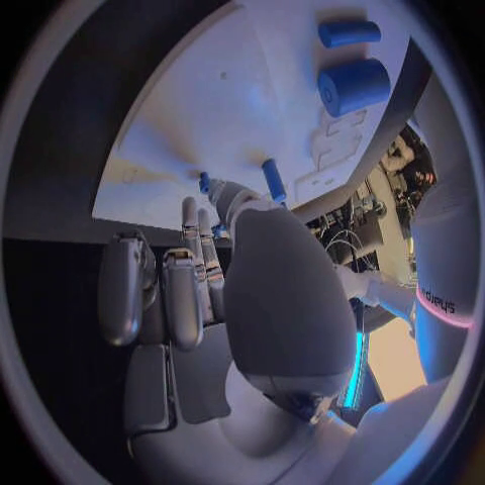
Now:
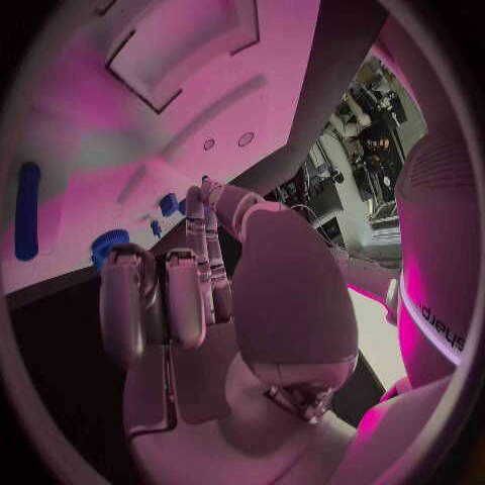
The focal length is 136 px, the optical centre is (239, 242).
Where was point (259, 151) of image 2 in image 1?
[330, 186]
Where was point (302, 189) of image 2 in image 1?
[348, 217]
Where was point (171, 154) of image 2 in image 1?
[299, 181]
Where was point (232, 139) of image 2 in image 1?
[323, 180]
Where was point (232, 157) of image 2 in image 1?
[318, 188]
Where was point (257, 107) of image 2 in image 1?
[339, 167]
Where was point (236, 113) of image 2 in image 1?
[331, 170]
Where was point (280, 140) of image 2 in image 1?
[342, 181]
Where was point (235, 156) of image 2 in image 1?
[320, 188]
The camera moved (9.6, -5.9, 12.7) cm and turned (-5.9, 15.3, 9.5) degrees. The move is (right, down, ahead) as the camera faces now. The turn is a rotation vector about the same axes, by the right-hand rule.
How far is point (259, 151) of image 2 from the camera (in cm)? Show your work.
Same point in image 1: (330, 186)
Lens distortion: too large to triangulate
Depth ≈ 20.2 cm
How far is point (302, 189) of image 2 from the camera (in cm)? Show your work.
Same point in image 1: (348, 217)
Lens distortion: too large to triangulate
Depth ≈ 62.9 cm
